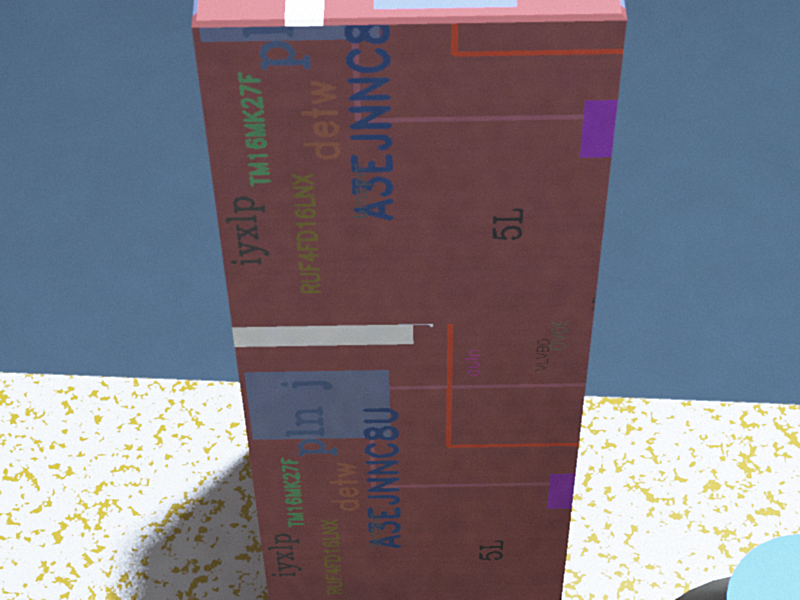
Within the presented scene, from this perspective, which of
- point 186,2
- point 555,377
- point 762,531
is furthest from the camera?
point 186,2

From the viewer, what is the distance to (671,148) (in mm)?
1878

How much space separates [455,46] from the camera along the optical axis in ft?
0.929

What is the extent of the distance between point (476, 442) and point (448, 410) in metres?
0.013

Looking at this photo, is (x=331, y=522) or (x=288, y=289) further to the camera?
(x=331, y=522)

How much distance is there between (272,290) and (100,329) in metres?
1.425

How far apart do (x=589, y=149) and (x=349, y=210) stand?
4.4cm

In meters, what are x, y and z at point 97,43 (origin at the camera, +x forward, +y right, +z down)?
(1.998, -0.343, -0.291)

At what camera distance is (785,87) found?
193.7 centimetres

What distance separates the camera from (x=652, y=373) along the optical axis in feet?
5.524

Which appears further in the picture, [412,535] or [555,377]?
[412,535]

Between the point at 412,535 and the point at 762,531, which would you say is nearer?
the point at 412,535

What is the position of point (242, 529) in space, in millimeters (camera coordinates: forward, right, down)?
(460, -41, 60)

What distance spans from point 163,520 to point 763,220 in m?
1.423

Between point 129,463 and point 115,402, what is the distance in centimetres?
2.1

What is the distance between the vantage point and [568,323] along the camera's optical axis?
0.337 metres

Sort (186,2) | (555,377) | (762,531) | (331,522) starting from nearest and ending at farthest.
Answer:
1. (555,377)
2. (331,522)
3. (762,531)
4. (186,2)

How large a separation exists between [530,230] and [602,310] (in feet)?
4.688

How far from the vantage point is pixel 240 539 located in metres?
0.458

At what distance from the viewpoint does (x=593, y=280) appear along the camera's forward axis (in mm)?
328

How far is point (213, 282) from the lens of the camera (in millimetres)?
1765

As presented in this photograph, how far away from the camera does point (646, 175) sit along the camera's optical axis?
1853mm

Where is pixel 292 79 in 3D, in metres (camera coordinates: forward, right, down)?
(0.288, -0.018, -0.036)
